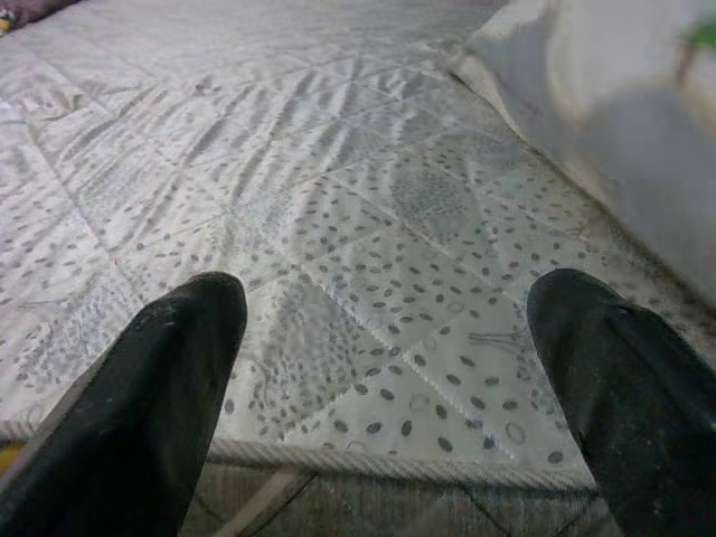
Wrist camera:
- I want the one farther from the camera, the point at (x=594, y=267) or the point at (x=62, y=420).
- Of the point at (x=594, y=267) and the point at (x=62, y=420), the one with the larger depth is the point at (x=594, y=267).
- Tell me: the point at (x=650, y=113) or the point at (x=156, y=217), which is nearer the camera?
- Of the two, the point at (x=650, y=113) and the point at (x=156, y=217), the one nearest the camera is the point at (x=650, y=113).
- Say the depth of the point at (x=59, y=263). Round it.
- The estimated depth of the point at (x=59, y=263) from the camera is 0.34m.
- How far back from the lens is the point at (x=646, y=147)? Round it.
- The point at (x=646, y=147) is at a depth of 0.27m.
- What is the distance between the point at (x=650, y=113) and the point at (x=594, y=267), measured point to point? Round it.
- The point at (x=650, y=113) and the point at (x=594, y=267) sit about 0.11m from each other.
